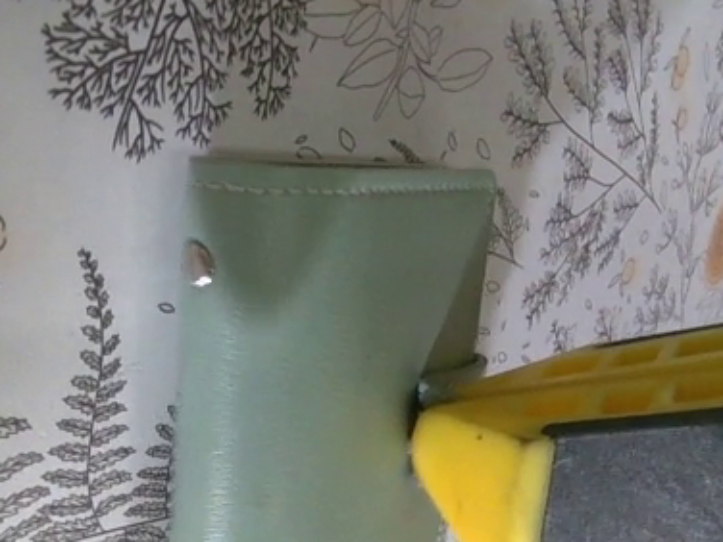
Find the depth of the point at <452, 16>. 16.4 cm
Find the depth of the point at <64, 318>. 10.9 cm
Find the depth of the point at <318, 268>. 12.1 cm
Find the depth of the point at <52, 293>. 10.6 cm
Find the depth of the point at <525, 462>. 11.5 cm
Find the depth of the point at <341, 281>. 12.5 cm
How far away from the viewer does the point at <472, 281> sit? 16.2 cm
